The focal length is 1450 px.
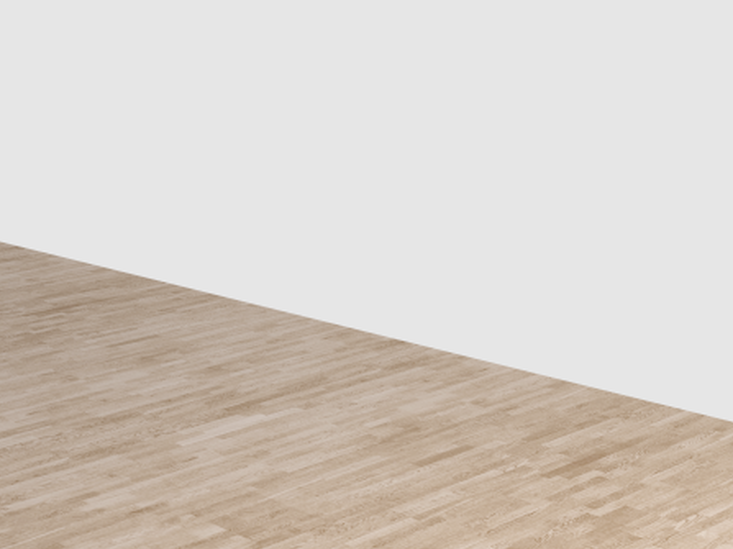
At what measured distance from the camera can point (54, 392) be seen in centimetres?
396

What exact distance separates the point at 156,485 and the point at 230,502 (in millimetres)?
200

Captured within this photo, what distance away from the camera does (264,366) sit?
4223 millimetres

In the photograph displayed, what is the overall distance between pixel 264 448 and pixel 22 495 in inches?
24.2

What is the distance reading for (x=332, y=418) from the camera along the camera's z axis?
148 inches

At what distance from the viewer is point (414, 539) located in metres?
2.98

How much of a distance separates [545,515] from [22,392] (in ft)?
5.17

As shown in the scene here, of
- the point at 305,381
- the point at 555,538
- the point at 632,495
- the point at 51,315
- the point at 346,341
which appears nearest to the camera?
the point at 555,538

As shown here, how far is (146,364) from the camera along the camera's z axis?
13.9 ft

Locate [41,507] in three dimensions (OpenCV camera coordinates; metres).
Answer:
(-0.71, 0.51, 3.13)

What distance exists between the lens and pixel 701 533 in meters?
3.03

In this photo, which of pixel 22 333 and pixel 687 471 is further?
pixel 22 333

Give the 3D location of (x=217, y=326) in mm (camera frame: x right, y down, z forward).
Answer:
(-481, 169, 4667)

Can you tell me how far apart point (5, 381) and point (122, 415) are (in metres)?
0.49

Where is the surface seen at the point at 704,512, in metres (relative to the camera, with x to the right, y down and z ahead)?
(0.71, 0.50, 3.14)

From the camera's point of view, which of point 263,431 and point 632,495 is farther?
point 263,431

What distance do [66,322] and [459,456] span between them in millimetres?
1759

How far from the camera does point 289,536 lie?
2.99m

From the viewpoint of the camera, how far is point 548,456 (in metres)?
3.48

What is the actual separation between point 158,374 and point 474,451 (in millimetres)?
1066

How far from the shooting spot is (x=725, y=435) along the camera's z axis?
3641 millimetres

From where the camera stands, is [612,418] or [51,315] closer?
[612,418]

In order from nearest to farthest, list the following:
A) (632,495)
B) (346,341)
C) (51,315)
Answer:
1. (632,495)
2. (346,341)
3. (51,315)
